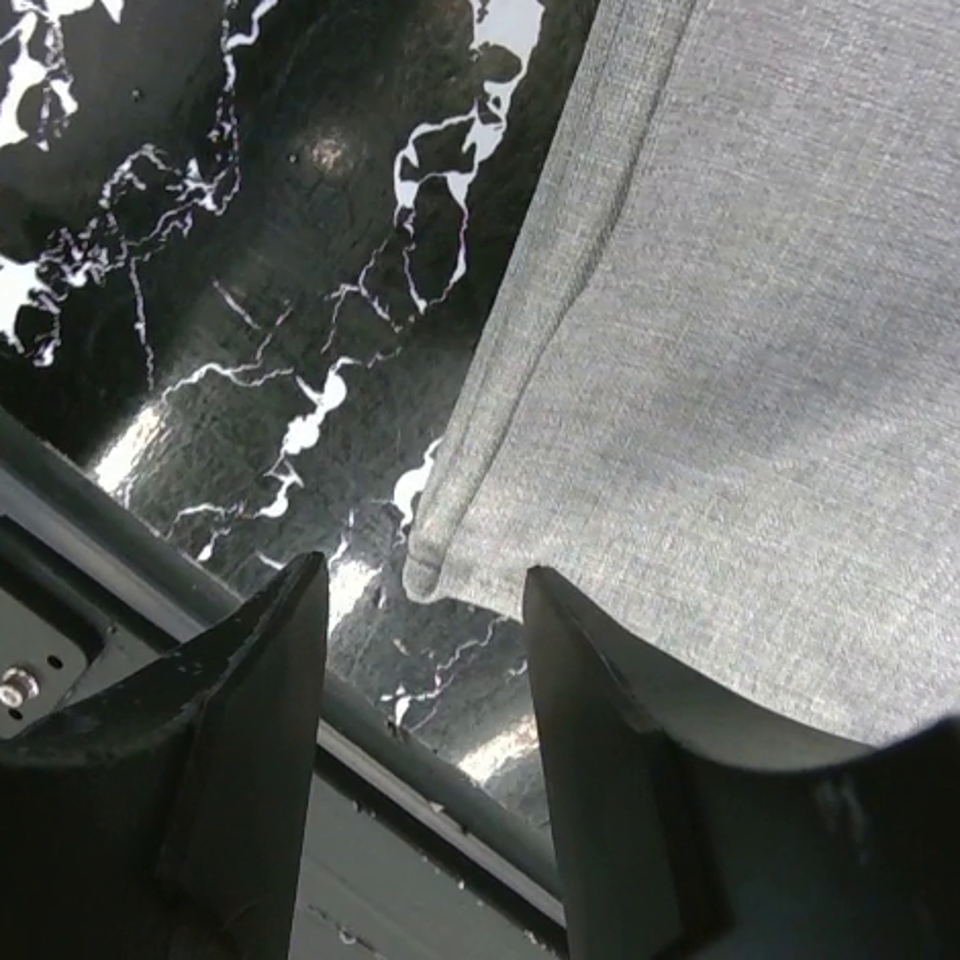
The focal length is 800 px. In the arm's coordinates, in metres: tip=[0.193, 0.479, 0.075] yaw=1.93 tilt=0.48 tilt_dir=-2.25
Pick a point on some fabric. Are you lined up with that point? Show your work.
Fabric: at (766, 403)
Spot straight below the gripper: (483, 447)
Gap right in the picture ≈ 0.065 m
Gap up in the picture ≈ 0.017 m
Picture right, in the arm's axes = (cos(yaw), sin(yaw)) = (cos(1.93), sin(1.93)) = (-0.352, 0.936)
Picture up, in the arm's axes = (-sin(yaw), cos(yaw)) = (-0.936, -0.352)
Move = gap right * picture right + gap up * picture up = 0.065 * (-0.352, 0.936) + 0.017 * (-0.936, -0.352) = (-0.039, 0.055) m
Goal = tip + move = (0.193, 0.479) + (-0.039, 0.055) = (0.154, 0.534) m
Distance to move = sqrt((-0.039)^2 + 0.055^2) = 0.067 m
Lined up (within 0.02 m)? 0.067 >= 0.02, so no
